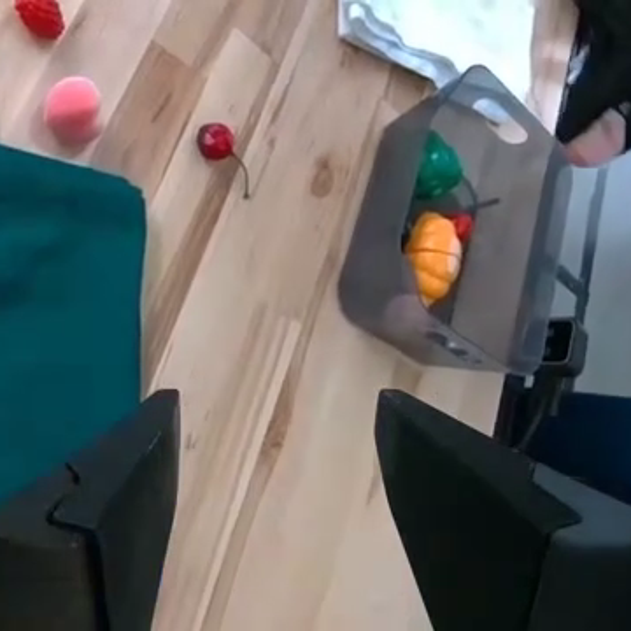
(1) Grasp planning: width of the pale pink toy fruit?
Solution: 1.1 in.
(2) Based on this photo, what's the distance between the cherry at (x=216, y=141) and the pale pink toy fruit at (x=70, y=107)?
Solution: 3.7 in.
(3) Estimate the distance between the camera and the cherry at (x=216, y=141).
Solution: 14.1 in.
